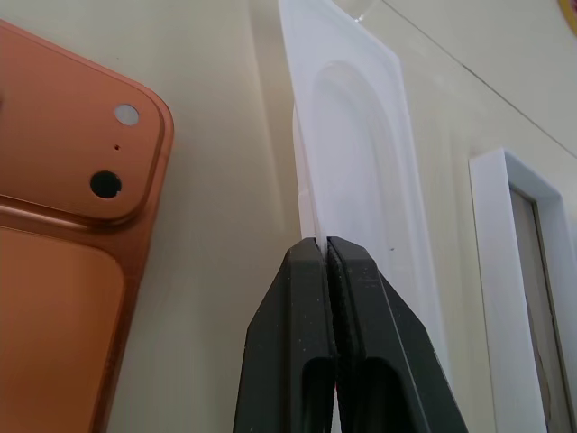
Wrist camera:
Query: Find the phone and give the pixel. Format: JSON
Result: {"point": [55, 226]}
